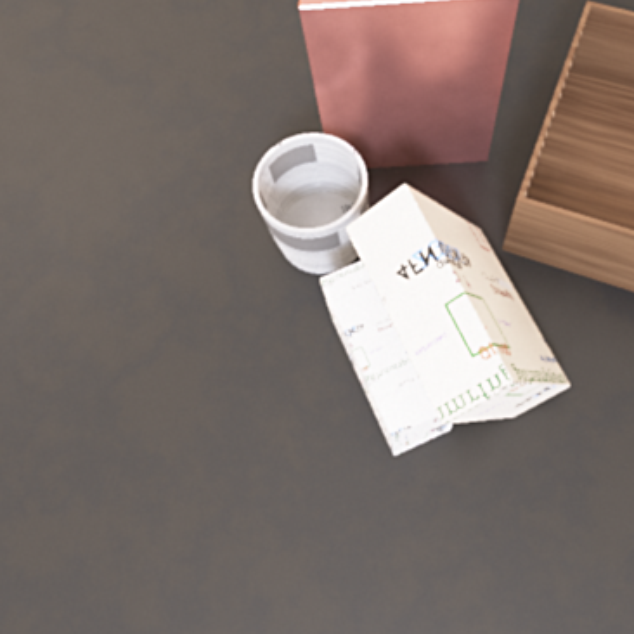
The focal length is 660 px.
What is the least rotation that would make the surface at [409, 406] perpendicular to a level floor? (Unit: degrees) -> 90
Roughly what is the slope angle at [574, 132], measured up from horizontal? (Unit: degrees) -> 0
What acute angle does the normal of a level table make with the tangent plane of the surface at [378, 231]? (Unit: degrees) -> 60
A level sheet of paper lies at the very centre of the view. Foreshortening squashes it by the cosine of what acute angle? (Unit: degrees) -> 21
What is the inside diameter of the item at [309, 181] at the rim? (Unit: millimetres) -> 58
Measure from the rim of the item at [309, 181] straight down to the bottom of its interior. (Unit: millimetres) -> 56
